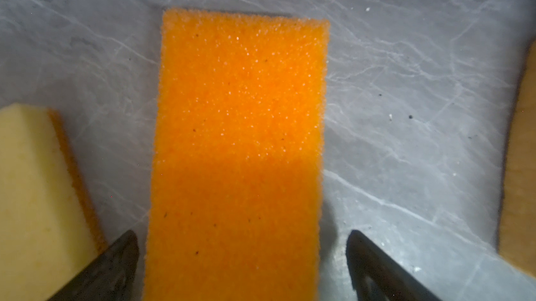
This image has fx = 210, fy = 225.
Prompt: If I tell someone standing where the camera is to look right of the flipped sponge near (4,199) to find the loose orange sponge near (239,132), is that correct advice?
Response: Yes

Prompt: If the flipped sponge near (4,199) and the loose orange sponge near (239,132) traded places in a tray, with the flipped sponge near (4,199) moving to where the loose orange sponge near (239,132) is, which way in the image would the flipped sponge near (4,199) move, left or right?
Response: Right

